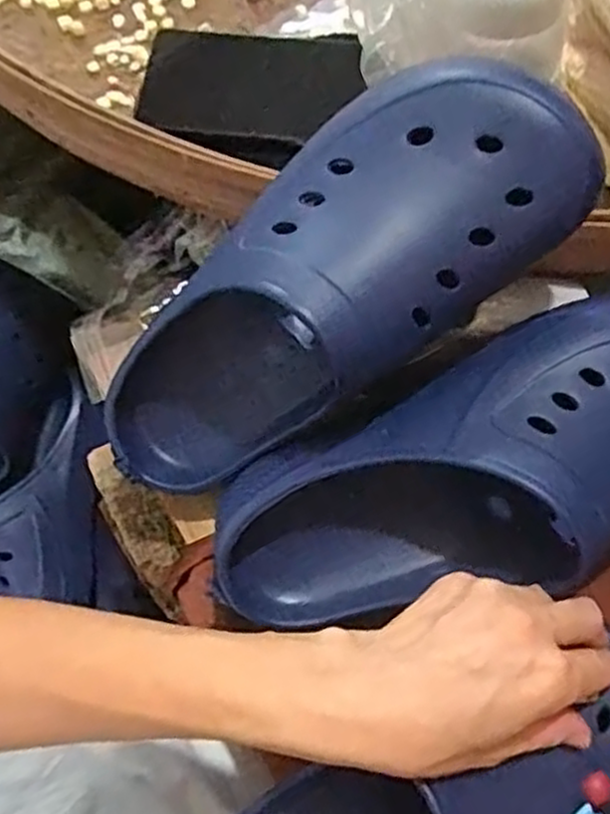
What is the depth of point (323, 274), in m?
0.328
